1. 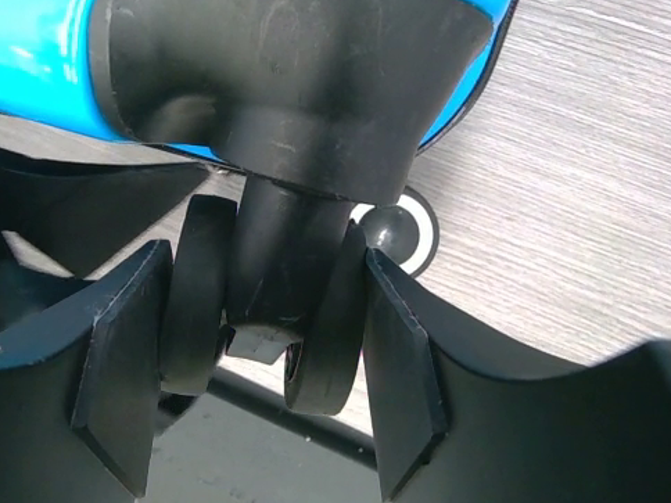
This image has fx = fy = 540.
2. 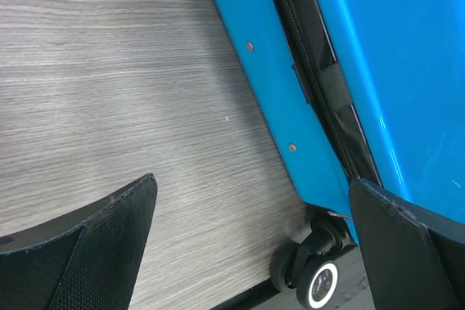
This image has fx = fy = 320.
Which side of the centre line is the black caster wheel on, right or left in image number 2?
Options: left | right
right
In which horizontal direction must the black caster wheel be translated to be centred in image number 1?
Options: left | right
right
